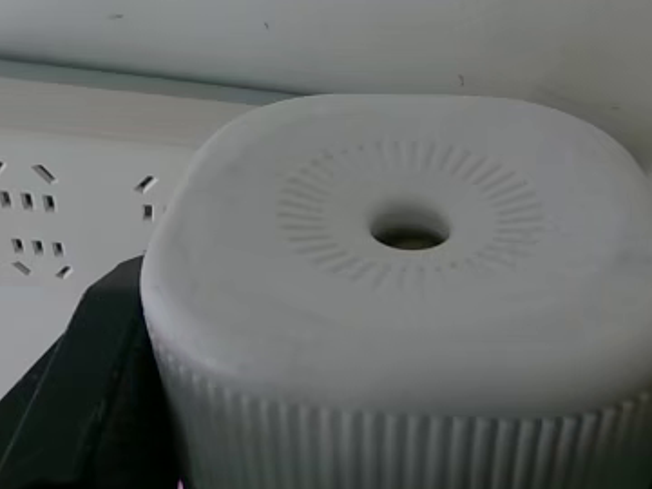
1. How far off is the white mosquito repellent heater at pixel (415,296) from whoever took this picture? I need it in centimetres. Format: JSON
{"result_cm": 6.5}
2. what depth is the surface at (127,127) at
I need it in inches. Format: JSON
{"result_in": 6.9}
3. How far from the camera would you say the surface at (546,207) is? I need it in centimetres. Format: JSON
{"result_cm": 7.5}
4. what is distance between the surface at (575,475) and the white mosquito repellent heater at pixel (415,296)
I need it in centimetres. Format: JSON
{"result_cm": 2.1}
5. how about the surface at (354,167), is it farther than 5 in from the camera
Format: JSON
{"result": false}
